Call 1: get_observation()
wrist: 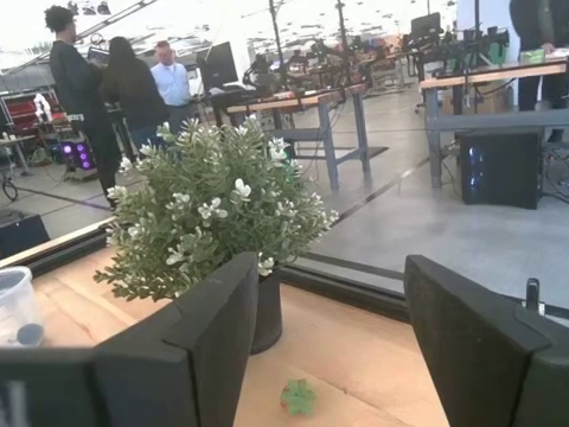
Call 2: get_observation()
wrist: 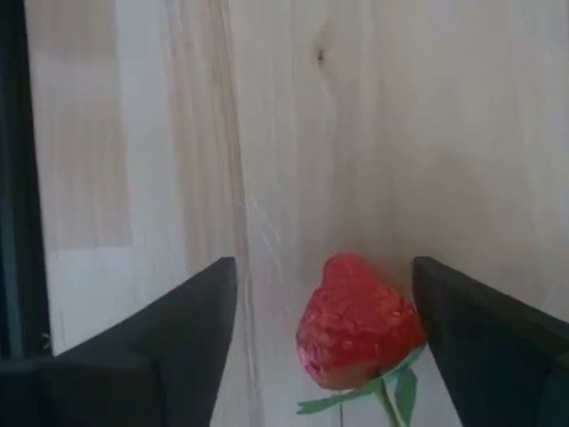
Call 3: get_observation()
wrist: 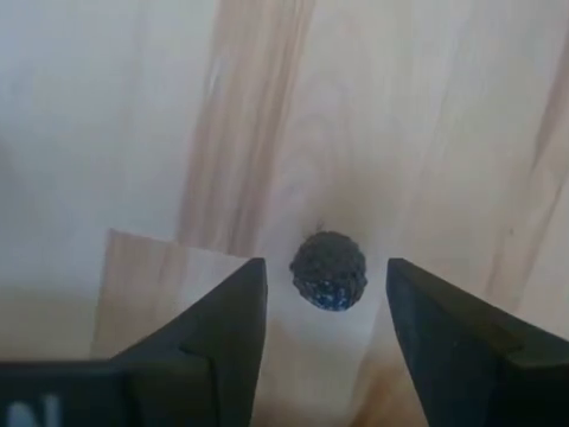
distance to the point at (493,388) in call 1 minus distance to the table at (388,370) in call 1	-0.26 meters.
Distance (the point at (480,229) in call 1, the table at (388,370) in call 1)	2.25 meters.
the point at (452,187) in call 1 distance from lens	3.02 meters.
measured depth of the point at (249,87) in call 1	3.38 meters.
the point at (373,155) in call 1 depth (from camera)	3.60 meters.
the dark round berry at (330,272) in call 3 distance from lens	0.11 meters.
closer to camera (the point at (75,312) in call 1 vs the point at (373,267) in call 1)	The point at (75,312) in call 1.
